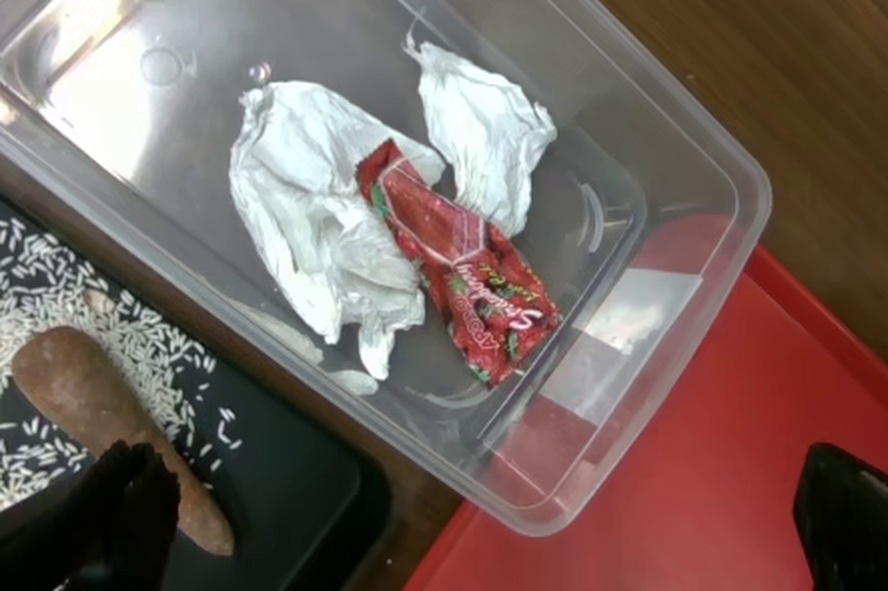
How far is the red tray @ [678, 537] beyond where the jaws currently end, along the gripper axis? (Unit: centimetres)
19.4 centimetres.
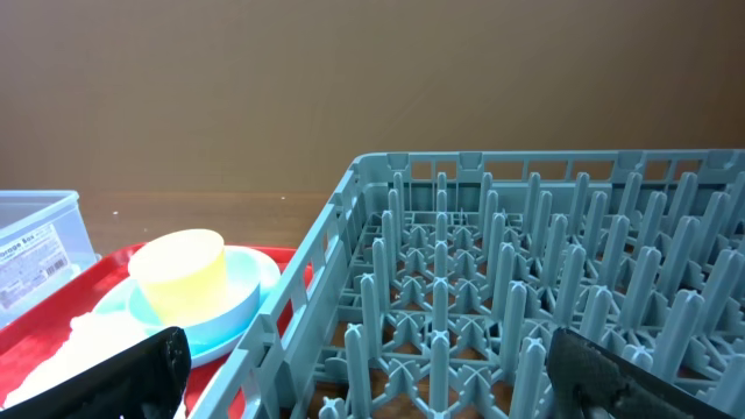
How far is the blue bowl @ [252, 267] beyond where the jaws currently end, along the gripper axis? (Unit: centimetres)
24.3 centimetres.
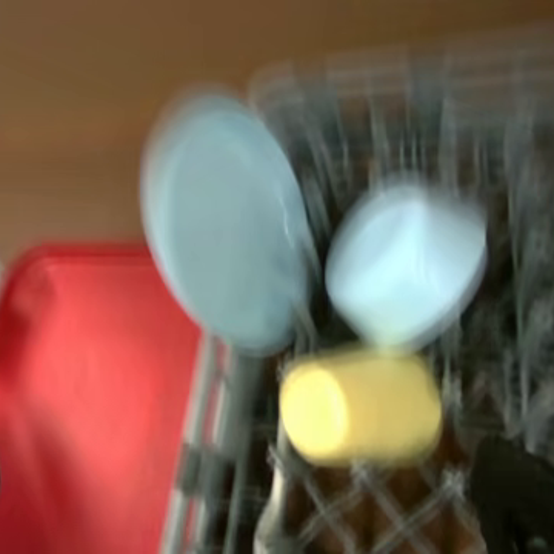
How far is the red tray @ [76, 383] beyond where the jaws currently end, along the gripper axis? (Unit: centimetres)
33.4 centimetres.
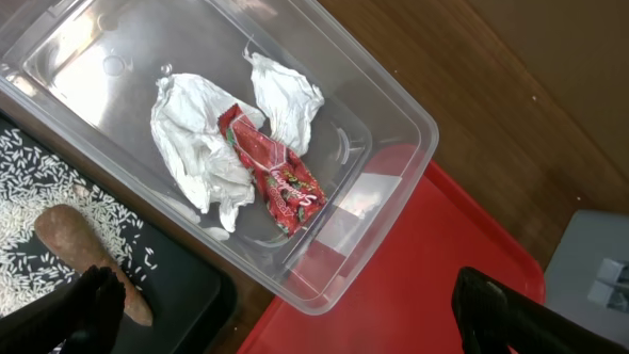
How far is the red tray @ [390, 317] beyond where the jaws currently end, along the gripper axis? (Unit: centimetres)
19.5 centimetres.
